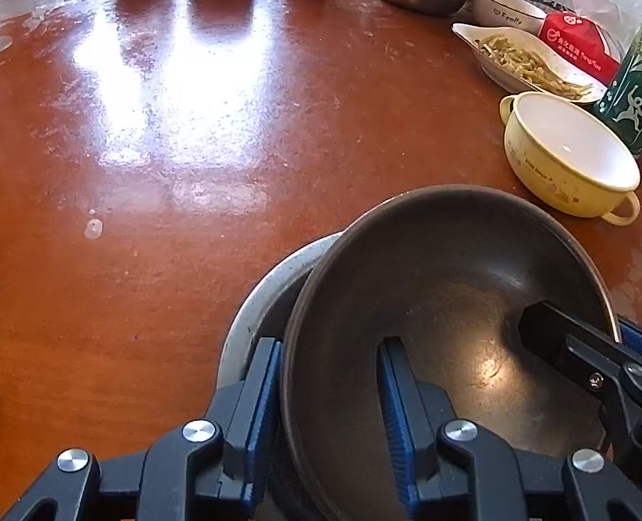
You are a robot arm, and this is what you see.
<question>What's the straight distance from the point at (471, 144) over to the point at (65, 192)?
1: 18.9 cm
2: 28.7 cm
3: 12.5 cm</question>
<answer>2</answer>
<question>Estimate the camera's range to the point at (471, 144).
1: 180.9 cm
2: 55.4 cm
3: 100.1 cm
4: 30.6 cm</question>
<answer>4</answer>
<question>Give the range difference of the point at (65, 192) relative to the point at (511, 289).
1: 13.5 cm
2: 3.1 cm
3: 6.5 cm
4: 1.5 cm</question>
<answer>3</answer>
